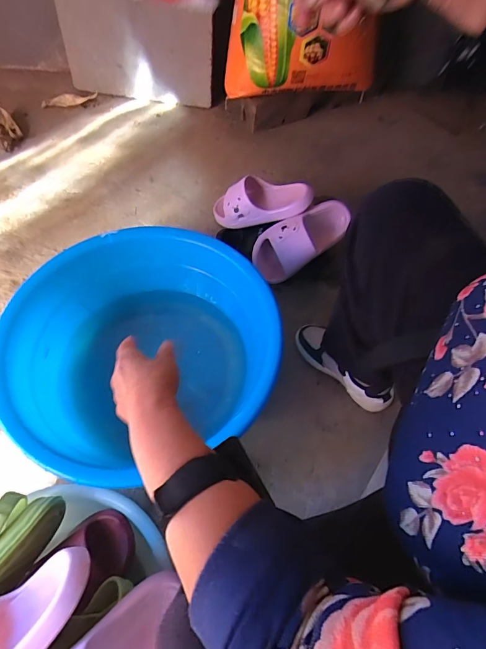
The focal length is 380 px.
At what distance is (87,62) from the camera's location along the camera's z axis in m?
1.177

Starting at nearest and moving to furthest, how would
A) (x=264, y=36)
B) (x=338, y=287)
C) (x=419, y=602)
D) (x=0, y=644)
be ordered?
(x=419, y=602), (x=0, y=644), (x=338, y=287), (x=264, y=36)

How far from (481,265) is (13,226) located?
1.009 metres

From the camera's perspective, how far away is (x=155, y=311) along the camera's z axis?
80.8 centimetres

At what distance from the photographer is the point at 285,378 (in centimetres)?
75.4

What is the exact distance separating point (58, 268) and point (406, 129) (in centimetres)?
110.6

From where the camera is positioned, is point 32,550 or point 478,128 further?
point 478,128

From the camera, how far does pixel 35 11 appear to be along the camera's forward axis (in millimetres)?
1094

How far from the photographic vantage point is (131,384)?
0.332 meters

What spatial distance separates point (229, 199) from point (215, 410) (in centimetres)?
48.5

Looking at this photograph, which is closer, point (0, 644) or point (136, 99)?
point (0, 644)

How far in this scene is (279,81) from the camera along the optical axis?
3.540 feet

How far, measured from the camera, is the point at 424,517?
245 mm

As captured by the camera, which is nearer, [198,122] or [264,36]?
[264,36]

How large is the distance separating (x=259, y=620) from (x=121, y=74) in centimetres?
140.7

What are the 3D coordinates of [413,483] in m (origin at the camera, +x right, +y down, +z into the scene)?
(0.118, 0.110, 0.261)

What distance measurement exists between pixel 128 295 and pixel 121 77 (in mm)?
837

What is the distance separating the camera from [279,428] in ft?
2.340

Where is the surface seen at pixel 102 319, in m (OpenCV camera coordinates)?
(-0.290, -0.011, 0.779)

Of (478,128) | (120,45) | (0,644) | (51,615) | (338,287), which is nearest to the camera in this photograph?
(51,615)

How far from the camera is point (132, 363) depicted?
351 mm

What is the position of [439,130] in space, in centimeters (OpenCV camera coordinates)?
(62.9, -61.9, 120.4)

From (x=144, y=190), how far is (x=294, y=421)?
727 millimetres
